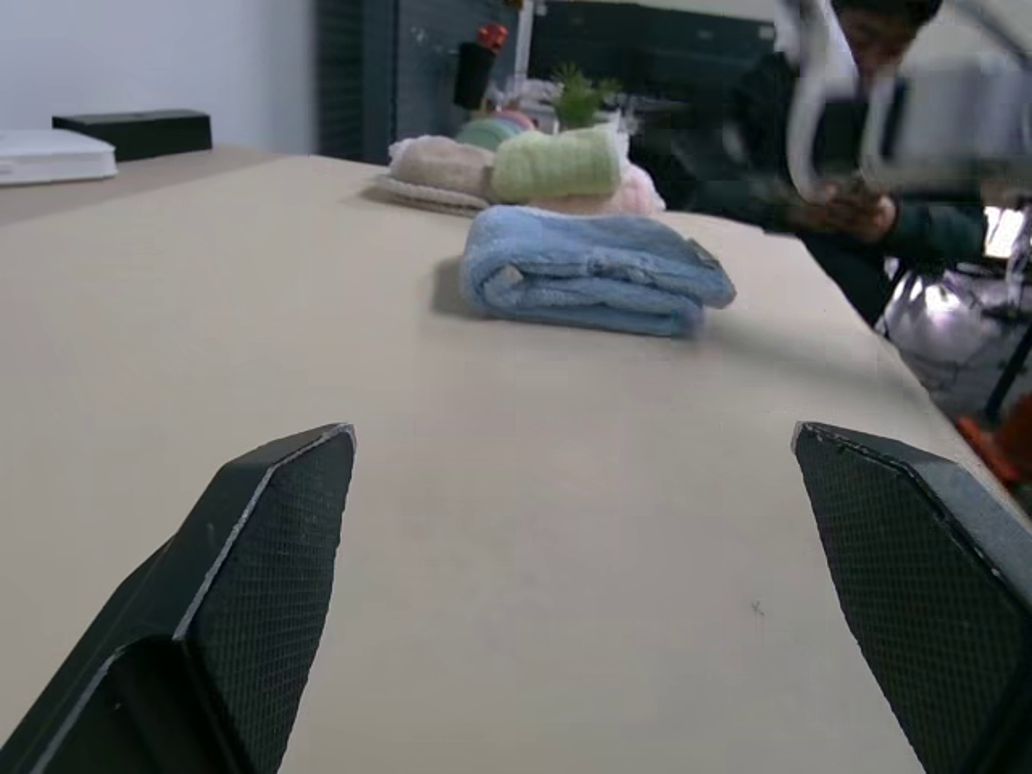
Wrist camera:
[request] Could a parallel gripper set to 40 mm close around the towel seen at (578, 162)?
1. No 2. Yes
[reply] 1
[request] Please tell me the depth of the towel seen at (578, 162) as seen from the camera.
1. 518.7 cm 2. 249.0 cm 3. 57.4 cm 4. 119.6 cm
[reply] 3
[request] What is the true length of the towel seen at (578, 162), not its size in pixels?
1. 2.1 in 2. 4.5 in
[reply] 2
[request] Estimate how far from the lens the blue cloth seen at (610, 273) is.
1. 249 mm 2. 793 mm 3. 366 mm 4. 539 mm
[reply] 3
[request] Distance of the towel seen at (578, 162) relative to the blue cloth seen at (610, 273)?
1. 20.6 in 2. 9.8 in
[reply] 2
